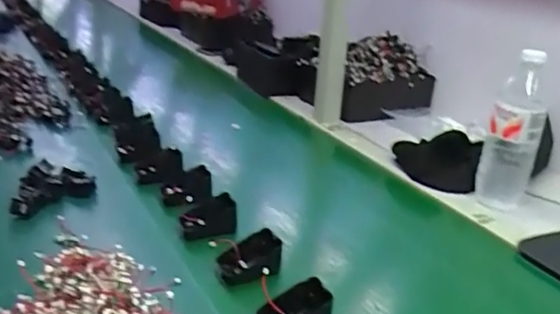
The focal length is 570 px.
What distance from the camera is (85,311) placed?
50.3 cm

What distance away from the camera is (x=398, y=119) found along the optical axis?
3.919 feet

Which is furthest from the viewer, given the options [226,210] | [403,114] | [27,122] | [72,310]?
[403,114]

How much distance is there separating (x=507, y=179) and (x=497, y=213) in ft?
0.20

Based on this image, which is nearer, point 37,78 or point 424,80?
point 37,78

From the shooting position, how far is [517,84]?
0.83 metres

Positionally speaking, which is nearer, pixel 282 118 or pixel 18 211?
pixel 18 211

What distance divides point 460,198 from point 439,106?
0.44 m

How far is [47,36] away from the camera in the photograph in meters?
1.51

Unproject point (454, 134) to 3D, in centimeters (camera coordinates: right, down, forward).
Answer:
(29.8, -3.8, 96.9)

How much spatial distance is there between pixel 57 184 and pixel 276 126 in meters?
0.56

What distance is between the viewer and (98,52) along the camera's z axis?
101.35 inches

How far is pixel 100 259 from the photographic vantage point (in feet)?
1.98

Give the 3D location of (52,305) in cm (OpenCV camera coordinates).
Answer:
(-20.3, 13.2, 52.0)

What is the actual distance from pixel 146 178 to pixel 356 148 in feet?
1.30

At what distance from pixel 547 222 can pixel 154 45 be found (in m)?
1.28

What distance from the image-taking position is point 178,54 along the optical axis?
1.56 metres

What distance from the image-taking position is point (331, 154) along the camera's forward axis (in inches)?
45.27

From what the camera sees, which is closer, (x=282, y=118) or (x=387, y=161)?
(x=387, y=161)

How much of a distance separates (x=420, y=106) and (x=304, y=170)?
0.29 meters

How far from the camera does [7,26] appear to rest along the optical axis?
5.699 ft

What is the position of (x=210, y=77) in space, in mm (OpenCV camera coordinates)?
(-166, -190, 1391)

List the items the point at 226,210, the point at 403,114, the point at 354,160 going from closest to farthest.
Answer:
the point at 226,210
the point at 354,160
the point at 403,114
